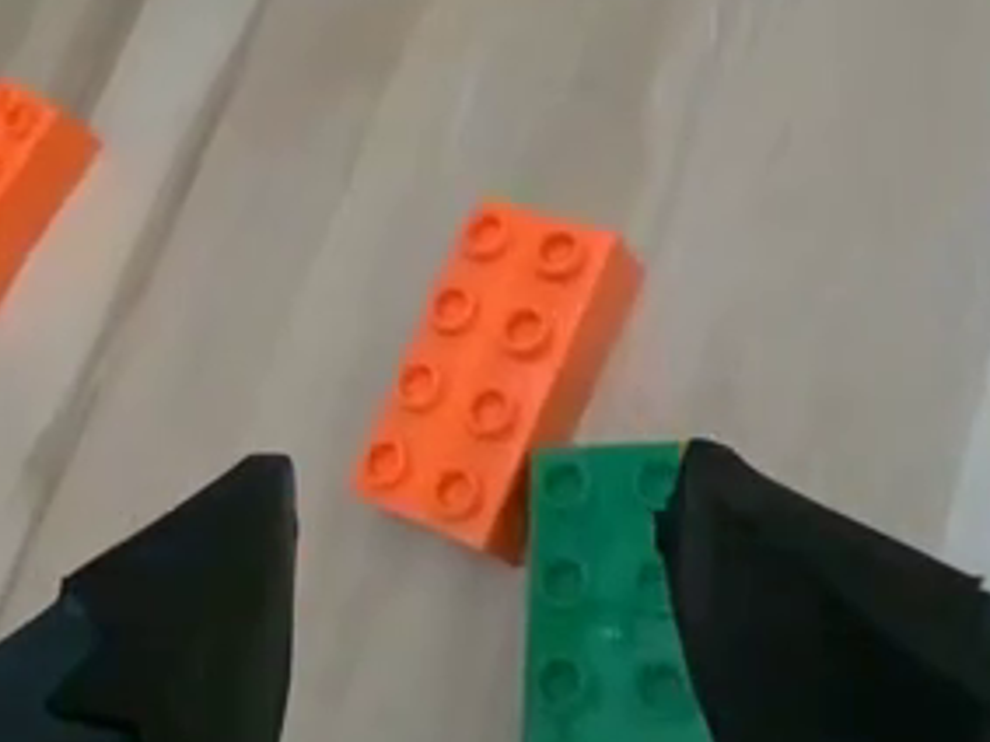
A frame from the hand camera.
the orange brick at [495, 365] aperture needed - 35 millimetres
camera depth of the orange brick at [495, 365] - 211 millimetres
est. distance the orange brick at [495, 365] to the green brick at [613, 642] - 54 millimetres
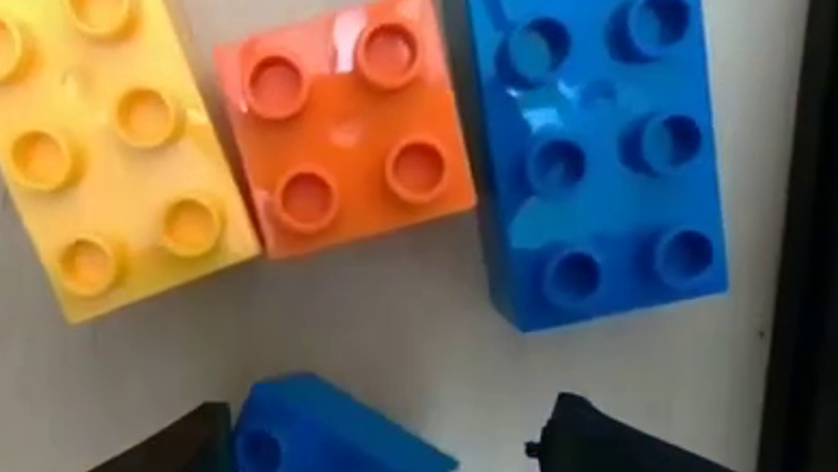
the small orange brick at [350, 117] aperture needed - 30 millimetres
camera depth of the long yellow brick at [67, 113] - 95 millimetres
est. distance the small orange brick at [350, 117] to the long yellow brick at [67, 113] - 39 millimetres
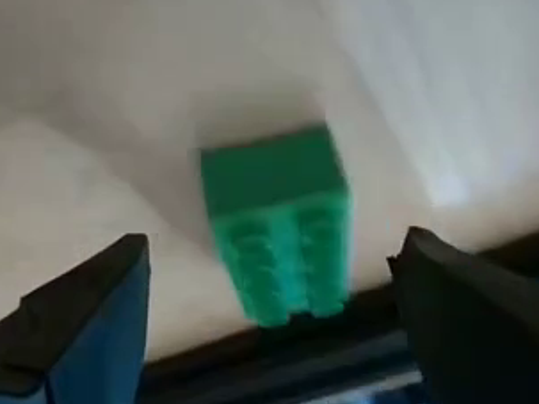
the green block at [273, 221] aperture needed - 31 millimetres
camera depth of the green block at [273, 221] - 128 millimetres
